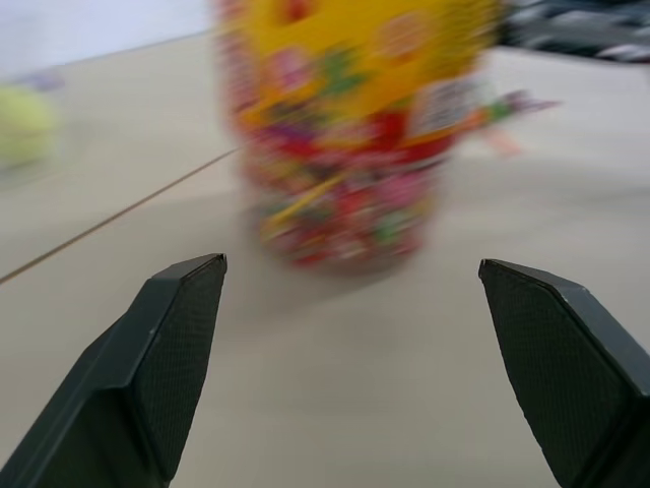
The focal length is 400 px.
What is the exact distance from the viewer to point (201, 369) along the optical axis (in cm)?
8.6

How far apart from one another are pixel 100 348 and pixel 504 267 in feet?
0.27

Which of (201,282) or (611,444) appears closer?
(611,444)

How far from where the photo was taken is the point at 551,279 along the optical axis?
3.18 inches

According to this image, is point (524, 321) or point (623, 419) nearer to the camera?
point (623, 419)

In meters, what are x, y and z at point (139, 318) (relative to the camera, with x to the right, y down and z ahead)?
(-0.030, 0.012, 0.066)

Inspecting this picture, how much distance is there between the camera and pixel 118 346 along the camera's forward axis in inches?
2.41

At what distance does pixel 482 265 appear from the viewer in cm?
10.5

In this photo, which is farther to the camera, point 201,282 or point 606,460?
point 201,282

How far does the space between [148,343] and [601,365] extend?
69mm

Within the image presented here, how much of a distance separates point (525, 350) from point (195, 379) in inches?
2.63

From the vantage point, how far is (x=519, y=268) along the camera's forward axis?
91 mm

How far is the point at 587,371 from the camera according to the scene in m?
0.06

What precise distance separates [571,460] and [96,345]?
0.08 meters

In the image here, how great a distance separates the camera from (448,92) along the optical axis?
0.521 ft

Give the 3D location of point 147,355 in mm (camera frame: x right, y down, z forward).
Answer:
(-26, 16, 60)

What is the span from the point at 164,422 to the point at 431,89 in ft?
0.47

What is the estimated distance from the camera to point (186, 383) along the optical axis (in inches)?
2.96

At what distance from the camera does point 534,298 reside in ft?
0.26

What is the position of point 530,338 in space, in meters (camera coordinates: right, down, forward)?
(0.041, 0.018, 0.079)

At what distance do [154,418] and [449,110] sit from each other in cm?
15.3
